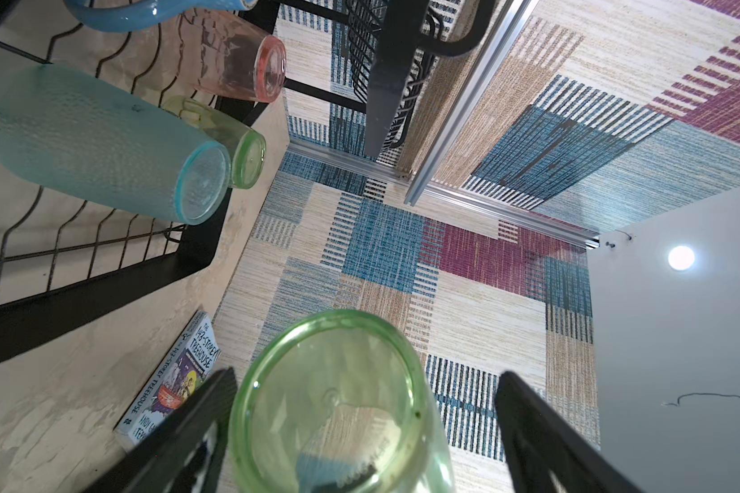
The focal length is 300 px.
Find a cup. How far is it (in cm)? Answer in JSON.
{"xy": [76, 135], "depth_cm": 17.8}
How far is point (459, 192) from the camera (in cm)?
87.7
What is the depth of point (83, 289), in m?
0.29
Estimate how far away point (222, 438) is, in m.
0.09
